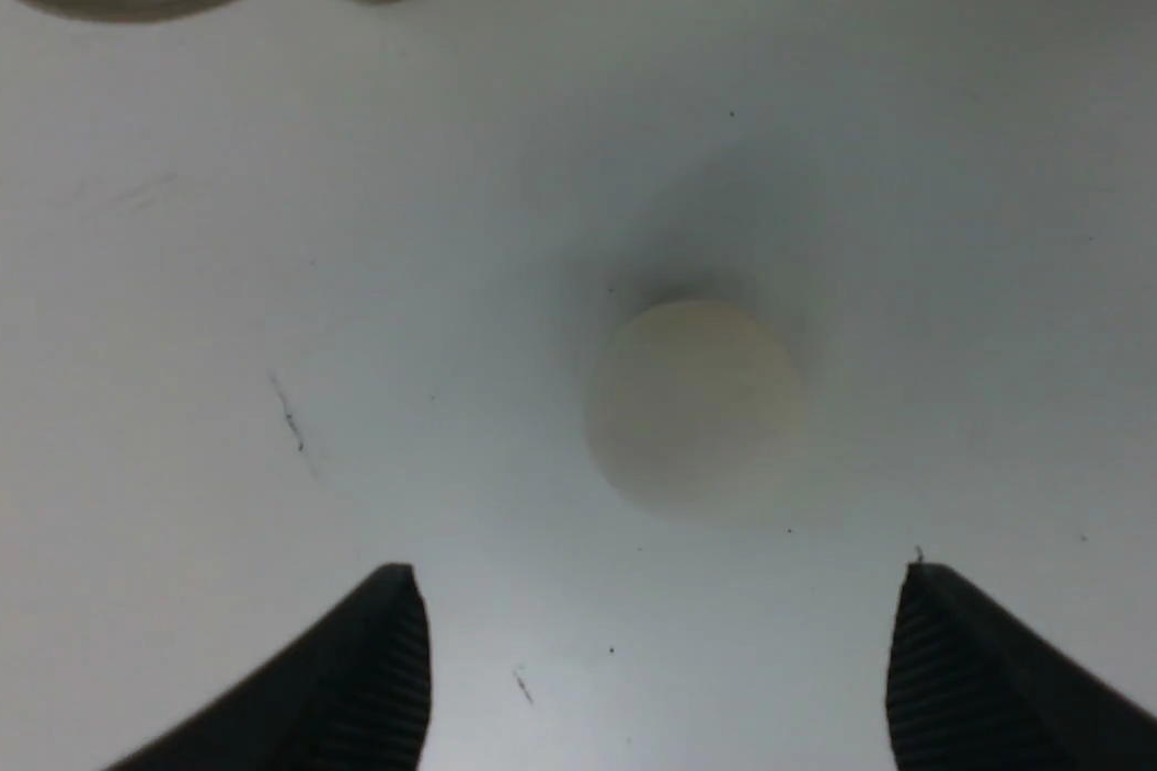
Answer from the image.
Operator: Does the lone ball near (695, 403) stretch wider than 2.6 cm? Yes or no?
Robot: yes
Operator: What distance separates the lone ball near (695, 403) from the camera?
Robot: 21.2 cm
